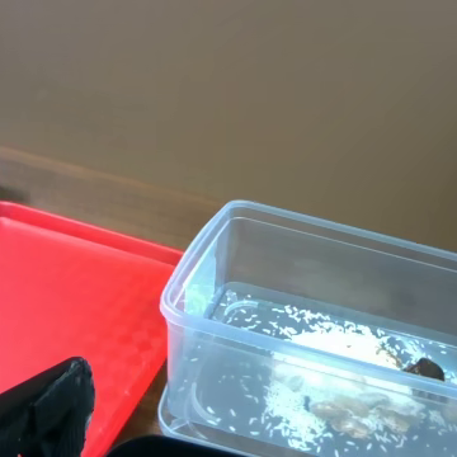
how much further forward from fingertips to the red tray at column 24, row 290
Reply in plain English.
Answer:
Only counting the approach direction, the red tray at column 24, row 290 is forward of the fingertip plane by 236mm.
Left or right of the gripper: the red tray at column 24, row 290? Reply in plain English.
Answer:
To bring the tool in line with the red tray at column 24, row 290, nudge it left.
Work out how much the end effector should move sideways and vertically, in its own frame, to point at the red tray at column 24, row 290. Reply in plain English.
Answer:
Aligning the claw with the red tray at column 24, row 290 in the gripper's own frame takes 240mm left and 132mm down.
